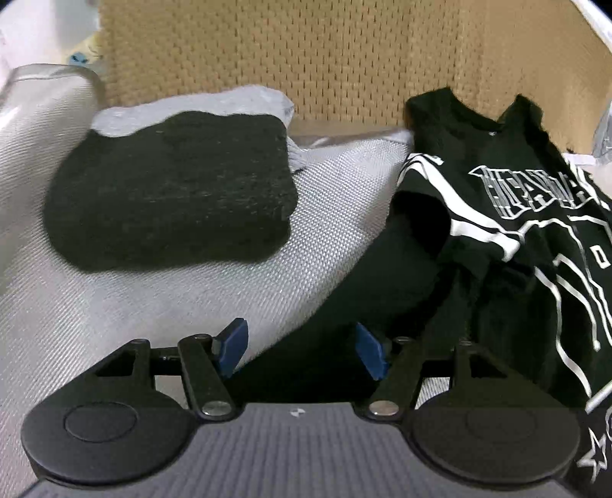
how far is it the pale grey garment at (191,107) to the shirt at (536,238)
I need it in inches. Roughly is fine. about 15 inches
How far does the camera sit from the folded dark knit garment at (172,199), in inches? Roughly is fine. about 7 inches
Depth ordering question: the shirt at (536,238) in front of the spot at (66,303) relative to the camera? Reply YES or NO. NO
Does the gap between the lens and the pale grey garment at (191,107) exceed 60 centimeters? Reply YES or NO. NO
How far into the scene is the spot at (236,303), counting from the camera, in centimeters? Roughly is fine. about 20 centimeters
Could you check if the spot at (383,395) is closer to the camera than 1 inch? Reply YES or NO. NO
